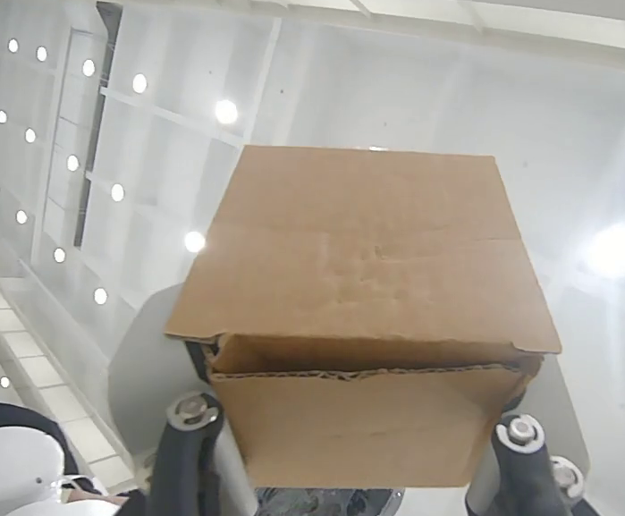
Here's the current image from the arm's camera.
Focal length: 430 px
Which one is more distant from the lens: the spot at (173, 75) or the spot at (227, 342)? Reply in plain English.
In terms of distance to the camera, between the spot at (173, 75) and the spot at (227, 342) the larger belongs to the spot at (173, 75).

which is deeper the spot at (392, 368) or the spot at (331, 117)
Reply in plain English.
Between the spot at (392, 368) and the spot at (331, 117), the more distant from the lens is the spot at (331, 117).

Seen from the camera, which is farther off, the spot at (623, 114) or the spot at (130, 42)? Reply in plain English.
Checking the spot at (623, 114) against the spot at (130, 42), the farther from the camera turns out to be the spot at (130, 42).

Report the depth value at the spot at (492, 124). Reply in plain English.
The depth of the spot at (492, 124) is 5.66 m.

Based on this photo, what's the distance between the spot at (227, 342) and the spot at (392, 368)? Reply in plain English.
The estimated distance from the spot at (392, 368) to the spot at (227, 342) is 0.04 m.

